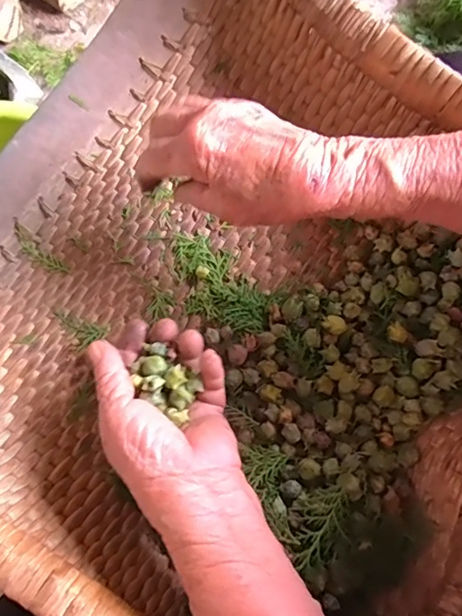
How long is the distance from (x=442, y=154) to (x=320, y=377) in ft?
0.577

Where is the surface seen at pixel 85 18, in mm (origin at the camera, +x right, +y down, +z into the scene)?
(-264, -526, 880)

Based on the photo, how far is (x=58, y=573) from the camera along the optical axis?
26.6 cm

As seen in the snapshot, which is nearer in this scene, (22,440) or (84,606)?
(84,606)

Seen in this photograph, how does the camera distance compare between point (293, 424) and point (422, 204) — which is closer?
point (422, 204)

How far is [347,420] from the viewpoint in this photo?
0.342 m

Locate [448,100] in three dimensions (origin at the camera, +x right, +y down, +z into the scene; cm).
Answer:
(14.1, -13.5, 31.5)

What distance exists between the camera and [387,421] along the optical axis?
1.139 feet

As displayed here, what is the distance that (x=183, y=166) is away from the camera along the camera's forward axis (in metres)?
0.278

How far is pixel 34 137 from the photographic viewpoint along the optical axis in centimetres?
37.5

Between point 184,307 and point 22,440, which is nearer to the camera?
point 22,440

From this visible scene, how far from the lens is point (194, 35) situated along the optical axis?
0.379 metres

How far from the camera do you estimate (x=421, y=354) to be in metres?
0.350

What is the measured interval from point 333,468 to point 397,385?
0.078 metres

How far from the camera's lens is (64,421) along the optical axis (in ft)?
1.154

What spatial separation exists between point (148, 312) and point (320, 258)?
0.478 feet

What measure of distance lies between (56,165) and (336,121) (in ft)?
0.731

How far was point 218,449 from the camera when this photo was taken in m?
0.278

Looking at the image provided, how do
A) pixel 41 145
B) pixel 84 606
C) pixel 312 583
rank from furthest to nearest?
pixel 41 145, pixel 312 583, pixel 84 606

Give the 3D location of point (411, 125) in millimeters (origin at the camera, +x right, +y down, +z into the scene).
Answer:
(129, -130, 346)

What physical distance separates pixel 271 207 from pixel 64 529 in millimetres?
237

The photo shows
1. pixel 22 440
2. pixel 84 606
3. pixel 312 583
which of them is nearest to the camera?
pixel 84 606

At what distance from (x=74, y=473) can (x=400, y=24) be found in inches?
35.46
